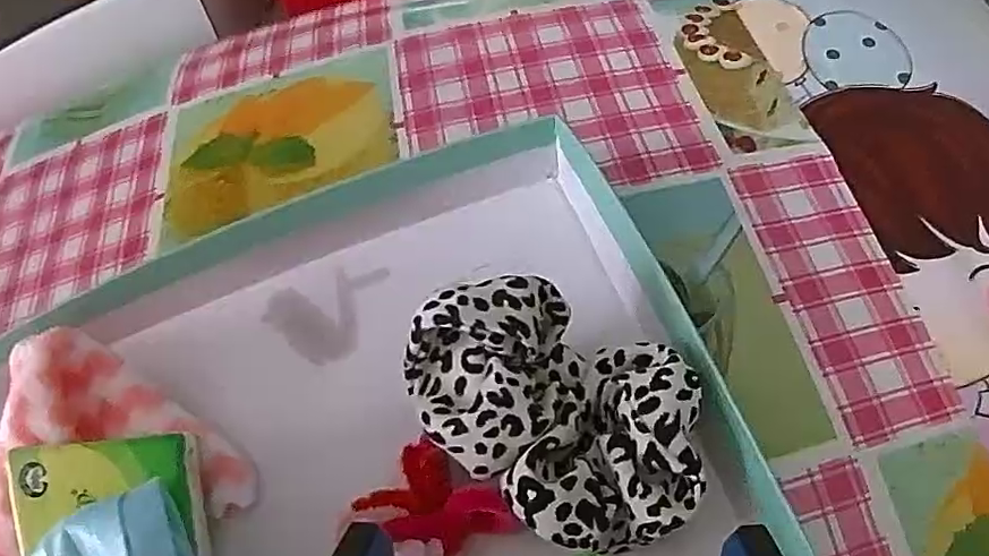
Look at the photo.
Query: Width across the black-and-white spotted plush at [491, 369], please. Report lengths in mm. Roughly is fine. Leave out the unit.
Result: 50
